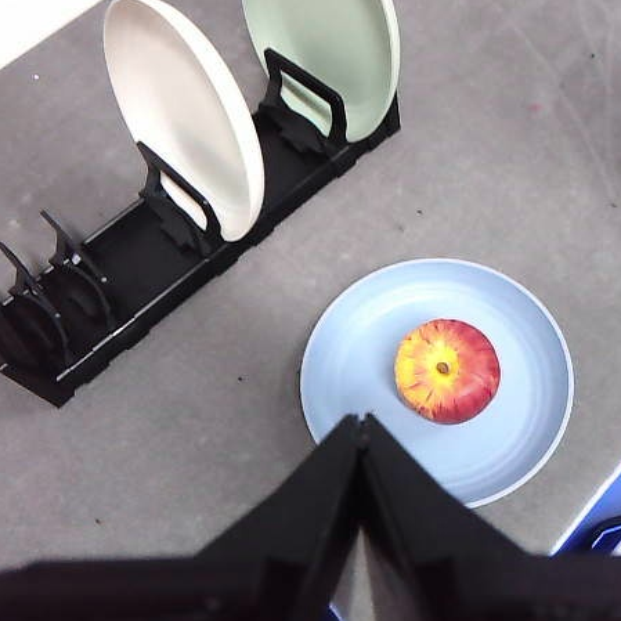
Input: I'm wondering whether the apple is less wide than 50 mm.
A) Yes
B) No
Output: B) No
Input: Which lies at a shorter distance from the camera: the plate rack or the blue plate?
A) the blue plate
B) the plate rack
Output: A) the blue plate
